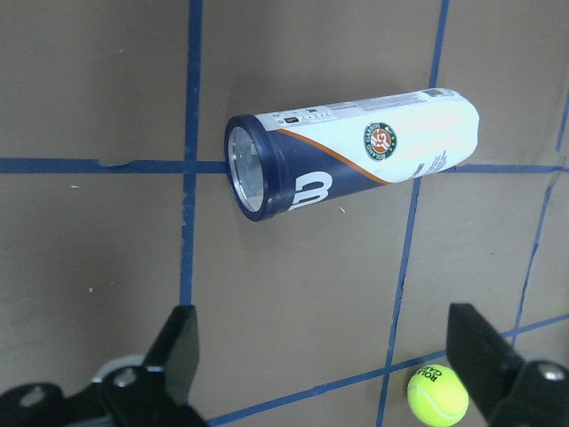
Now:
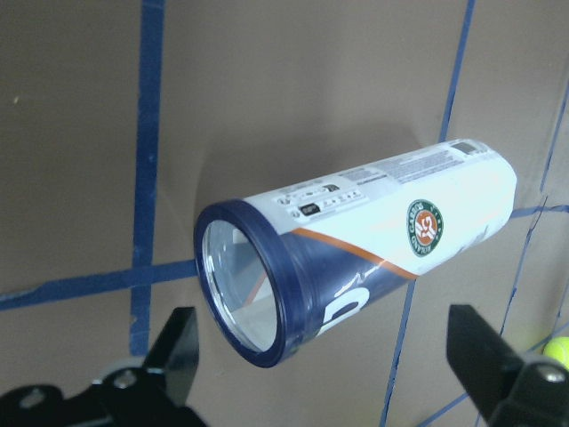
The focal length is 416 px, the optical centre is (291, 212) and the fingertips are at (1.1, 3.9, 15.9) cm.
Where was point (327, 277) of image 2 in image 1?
[297, 160]
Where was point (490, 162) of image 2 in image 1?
[452, 103]
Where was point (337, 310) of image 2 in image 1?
[306, 184]
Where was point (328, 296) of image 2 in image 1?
[298, 172]
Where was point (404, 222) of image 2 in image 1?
[362, 135]
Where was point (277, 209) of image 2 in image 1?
[270, 118]
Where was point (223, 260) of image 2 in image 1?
[243, 158]
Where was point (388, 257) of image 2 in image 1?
[347, 156]
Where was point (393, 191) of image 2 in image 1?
[357, 115]
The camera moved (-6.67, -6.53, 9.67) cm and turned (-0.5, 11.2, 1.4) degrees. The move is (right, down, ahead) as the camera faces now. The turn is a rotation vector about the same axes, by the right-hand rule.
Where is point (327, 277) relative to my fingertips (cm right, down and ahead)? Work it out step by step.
Same point in image 1: (297, 160)
Lens distortion: small
Corrected for the turn = (297, 160) rotated by (0.5, -11.2, -1.4) degrees = (213, 156)
Disparity in y = 156 - 277 = -121 px
Pixels from centre = 156 - 212 = -56 px
Depth = (focal length * move down - pixels from centre * move ahead) / disparity = (416 * (-6.53) - (-56) * 9.67) / (-121) = (-2716.48 - (-541.52)) / (-121) = -2174.96 / (-121) = 18.0 cm
Right of the camera = (x - centre x) * depth / focal length = (327 - 291) * 18.0 / 416 = 1.6 cm
Down from the camera = (y - centre y) * depth / focal length = (277 - 212) * 18.0 / 416 = 2.8 cm
From the fingertips = (right, down, depth) - fingertips = (1.6, 2.8, 18.0) - (1.1, 3.9, 15.9) = (0.5, -1.1, 2.1) cm
Is that point where the fingertips would close? no
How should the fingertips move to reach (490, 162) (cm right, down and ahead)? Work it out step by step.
Same point in image 1: (452, 103)
Lens distortion: small
Corrected for the turn = (452, 103) rotated by (0.5, -11.2, -1.4) degrees = (362, 102)
Disparity in x = 362 - 490 = -128 px
Pixels from centre = 362 - 291 = 71 px
Depth = (focal length * move right - pixels from centre * move ahead) / disparity = (416 * (-6.67) - 71 * 9.67) / (-128) = (-2774.72 - 686.57) / (-128) = -3461.29 / (-128) = 27.0 cm
Right of the camera = (x - centre x) * depth / focal length = (490 - 291) * 27.0 / 416 = 12.9 cm
Down from the camera = (y - centre y) * depth / focal length = (162 - 212) * 27.0 / 416 = -3.2 cm
From the fingertips = (right, down, depth) - fingertips = (12.9, -3.2, 27.0) - (1.1, 3.9, 15.9) = (11.8, -7.1, 11.1) cm
Is that point where the fingertips would close? no
